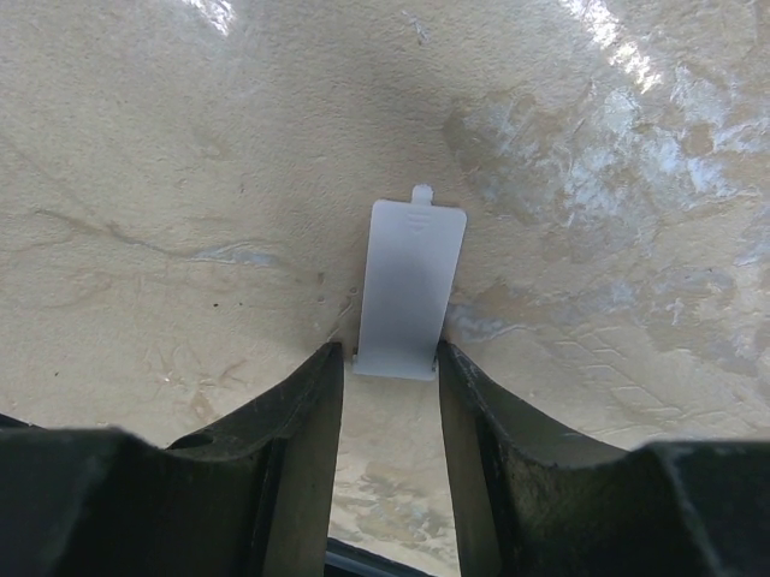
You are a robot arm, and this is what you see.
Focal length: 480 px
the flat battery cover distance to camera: 0.134 m
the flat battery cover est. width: 0.025 m
